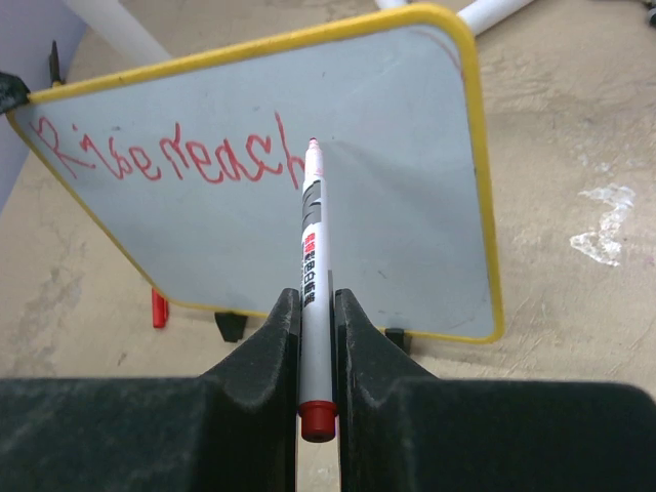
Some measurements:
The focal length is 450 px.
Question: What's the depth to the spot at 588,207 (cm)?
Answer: Approximately 31.2cm

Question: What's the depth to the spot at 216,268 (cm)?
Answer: Approximately 33.5cm

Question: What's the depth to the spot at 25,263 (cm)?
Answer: Approximately 57.5cm

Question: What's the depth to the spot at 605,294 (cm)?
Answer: Approximately 28.8cm

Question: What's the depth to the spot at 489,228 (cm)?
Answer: Approximately 21.9cm

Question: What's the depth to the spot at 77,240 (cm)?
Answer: Approximately 54.5cm

